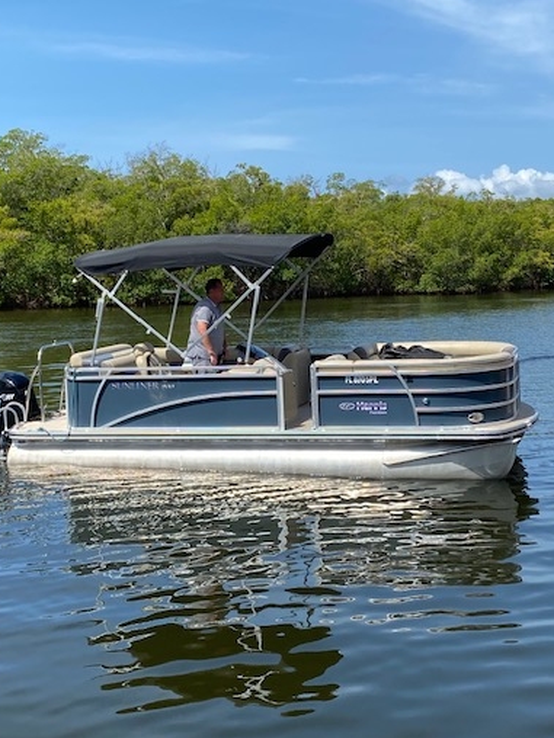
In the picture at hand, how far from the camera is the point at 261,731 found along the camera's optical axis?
17.8 ft

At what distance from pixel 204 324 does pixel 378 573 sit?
431cm

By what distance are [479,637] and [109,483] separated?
5.61 m

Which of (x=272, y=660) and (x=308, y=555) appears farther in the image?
(x=308, y=555)

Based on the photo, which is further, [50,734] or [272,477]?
[272,477]

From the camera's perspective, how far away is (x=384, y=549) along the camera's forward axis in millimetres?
8630

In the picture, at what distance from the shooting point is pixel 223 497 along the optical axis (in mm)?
10366

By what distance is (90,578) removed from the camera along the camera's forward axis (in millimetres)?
8087

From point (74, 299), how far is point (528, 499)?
5414 cm

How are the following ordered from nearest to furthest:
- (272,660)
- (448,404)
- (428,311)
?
(272,660) → (448,404) → (428,311)

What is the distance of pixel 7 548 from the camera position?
894cm

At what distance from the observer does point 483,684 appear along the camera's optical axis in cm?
589

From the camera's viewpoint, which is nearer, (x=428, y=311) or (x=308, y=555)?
(x=308, y=555)

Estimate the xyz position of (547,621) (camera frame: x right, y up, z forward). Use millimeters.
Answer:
(1933, -1803, 6859)

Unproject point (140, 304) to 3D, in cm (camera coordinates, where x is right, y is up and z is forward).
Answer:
(-878, 416, 6063)

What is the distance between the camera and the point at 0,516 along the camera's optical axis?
32.9ft

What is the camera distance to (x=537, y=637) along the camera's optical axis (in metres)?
6.58

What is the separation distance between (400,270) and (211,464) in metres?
68.1

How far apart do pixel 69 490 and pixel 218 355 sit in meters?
2.43

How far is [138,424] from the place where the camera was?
1134cm

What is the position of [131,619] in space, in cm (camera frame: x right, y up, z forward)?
(-109, -187, 710)

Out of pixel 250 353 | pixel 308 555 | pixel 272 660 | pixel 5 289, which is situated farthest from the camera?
pixel 5 289

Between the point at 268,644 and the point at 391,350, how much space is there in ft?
17.6
